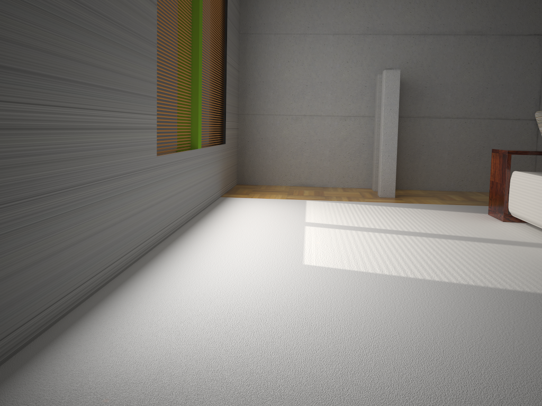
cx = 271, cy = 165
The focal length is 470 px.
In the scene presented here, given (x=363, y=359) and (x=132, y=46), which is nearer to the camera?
(x=363, y=359)

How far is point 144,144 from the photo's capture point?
314 centimetres

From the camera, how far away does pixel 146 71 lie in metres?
3.14

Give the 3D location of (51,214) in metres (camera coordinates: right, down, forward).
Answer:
(-0.95, 0.21, 2.02)

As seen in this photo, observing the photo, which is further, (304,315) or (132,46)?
(132,46)

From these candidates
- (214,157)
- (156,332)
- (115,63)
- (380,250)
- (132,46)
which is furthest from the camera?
(214,157)

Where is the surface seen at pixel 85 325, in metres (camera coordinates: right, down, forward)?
(-0.82, 0.71, 2.07)

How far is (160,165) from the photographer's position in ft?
11.5

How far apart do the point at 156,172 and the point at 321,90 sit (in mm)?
4176

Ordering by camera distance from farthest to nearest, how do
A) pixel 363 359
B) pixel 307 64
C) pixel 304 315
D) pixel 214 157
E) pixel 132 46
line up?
pixel 307 64
pixel 214 157
pixel 132 46
pixel 304 315
pixel 363 359

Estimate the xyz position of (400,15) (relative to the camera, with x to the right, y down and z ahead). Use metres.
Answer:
(1.92, -2.22, 6.90)

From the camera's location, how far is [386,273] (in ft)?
9.58

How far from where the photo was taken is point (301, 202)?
221 inches

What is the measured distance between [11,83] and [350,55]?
19.2ft

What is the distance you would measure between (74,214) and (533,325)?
2.21 meters

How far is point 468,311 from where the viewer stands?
91.4 inches

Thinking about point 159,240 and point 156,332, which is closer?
point 156,332

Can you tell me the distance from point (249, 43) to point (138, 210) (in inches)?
182

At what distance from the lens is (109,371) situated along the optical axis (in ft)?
5.54

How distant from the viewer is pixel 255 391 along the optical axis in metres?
1.58

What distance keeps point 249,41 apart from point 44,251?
5.65m

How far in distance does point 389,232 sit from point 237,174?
3.58 m

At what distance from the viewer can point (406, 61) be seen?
6946mm
